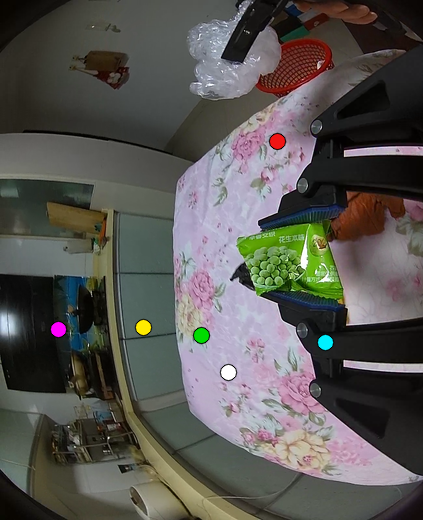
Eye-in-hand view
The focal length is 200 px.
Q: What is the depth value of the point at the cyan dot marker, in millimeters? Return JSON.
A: {"value_mm": 60}
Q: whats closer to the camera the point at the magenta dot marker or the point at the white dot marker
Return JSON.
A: {"value": "point at the white dot marker"}
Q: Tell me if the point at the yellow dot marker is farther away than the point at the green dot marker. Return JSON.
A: {"value": true}
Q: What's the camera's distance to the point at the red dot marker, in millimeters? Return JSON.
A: {"value_mm": 267}
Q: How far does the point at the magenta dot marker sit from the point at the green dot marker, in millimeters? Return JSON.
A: {"value_mm": 1379}
